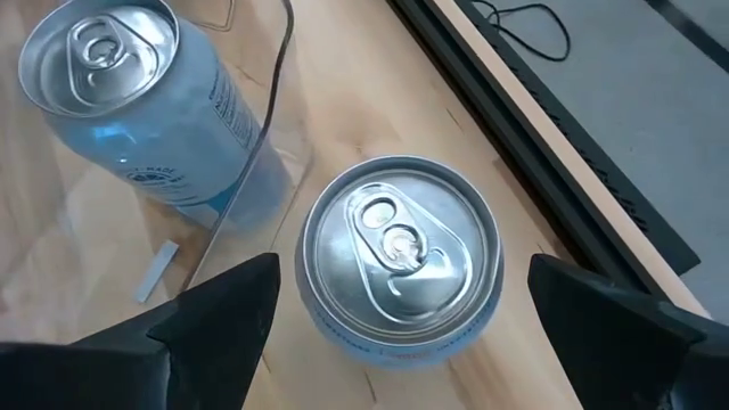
Question: What left/right and up/down correction puts the silver-blue can at (401, 257) dead ahead of the jaws in centimetres? Positive means right and down.
Answer: -0.2, -0.8

